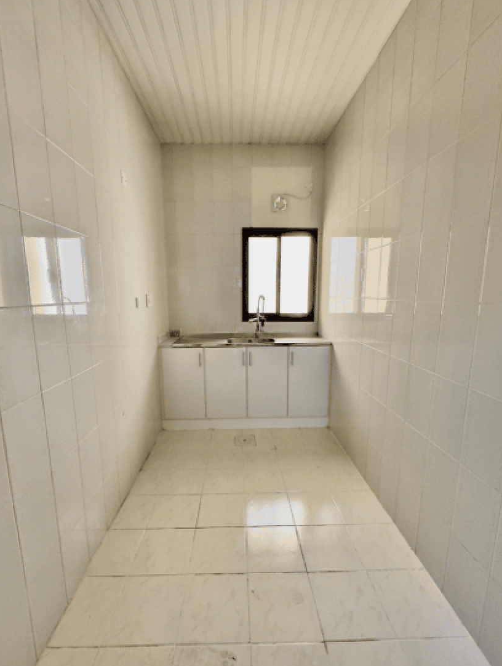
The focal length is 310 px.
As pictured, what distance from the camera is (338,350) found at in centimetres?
279

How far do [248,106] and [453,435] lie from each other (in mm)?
2715

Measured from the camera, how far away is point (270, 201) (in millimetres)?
3277

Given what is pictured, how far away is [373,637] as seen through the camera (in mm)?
1157

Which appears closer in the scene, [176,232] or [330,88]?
[330,88]

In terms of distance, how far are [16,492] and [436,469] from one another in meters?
1.67

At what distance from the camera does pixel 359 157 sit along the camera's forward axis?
233cm

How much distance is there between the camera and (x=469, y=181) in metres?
1.25

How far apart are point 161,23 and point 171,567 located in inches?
111

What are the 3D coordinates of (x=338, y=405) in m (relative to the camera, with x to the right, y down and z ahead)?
(0.78, 0.66, 2.76)

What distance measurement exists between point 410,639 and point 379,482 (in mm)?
848

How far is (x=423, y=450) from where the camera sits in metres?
1.50

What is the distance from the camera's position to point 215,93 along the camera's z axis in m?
2.37

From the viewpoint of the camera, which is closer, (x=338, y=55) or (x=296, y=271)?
(x=338, y=55)

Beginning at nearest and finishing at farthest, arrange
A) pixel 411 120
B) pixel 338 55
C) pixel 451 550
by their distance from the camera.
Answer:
pixel 451 550, pixel 411 120, pixel 338 55

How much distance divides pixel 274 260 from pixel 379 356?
68.8 inches

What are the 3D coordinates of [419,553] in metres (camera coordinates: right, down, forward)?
(0.83, 1.10, 1.51)

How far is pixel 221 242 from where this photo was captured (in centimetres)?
330

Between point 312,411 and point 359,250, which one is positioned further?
point 312,411

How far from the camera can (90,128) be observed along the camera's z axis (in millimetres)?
1604

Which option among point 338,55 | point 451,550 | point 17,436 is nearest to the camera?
point 17,436

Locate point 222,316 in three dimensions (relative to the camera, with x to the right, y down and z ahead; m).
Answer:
(-0.32, -0.17, 3.39)

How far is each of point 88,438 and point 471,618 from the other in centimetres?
178
